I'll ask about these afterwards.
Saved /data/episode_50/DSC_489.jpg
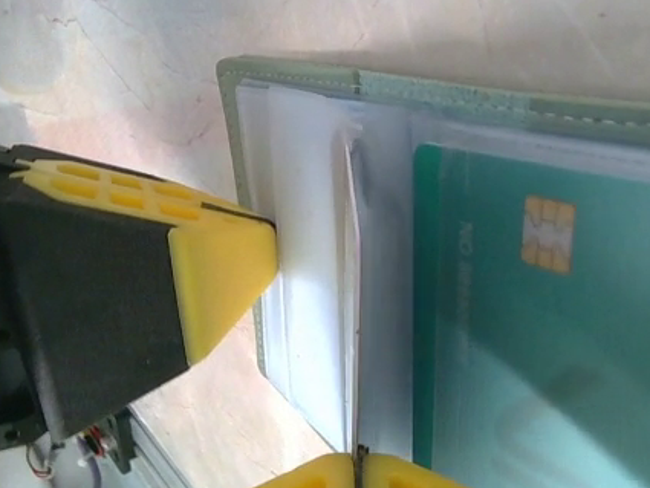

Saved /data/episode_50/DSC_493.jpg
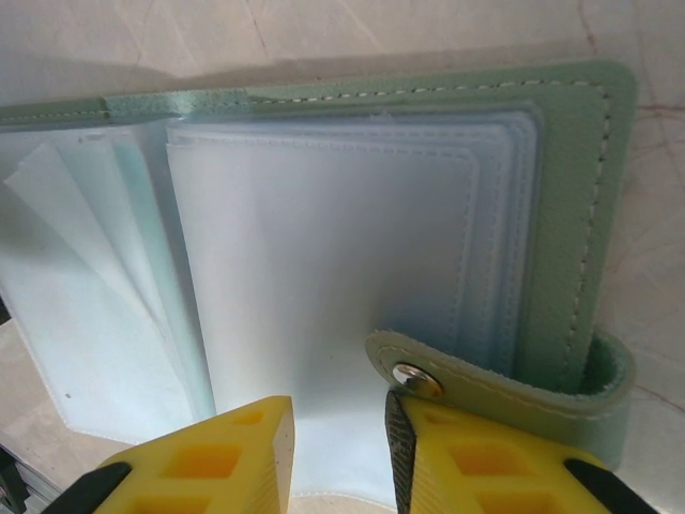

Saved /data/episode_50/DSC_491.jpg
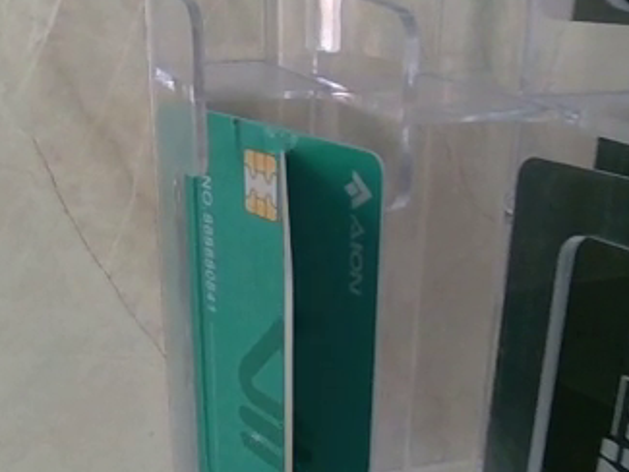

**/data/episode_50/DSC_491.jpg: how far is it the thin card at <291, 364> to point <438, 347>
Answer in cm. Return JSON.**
{"value_cm": 6.1}

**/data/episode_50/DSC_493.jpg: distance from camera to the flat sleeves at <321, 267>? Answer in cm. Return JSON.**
{"value_cm": 8.1}

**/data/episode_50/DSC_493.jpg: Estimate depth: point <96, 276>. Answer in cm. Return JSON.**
{"value_cm": 10.5}

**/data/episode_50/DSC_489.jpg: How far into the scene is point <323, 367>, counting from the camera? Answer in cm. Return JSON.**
{"value_cm": 16.2}

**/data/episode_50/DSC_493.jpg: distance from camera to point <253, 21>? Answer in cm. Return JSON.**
{"value_cm": 7.4}

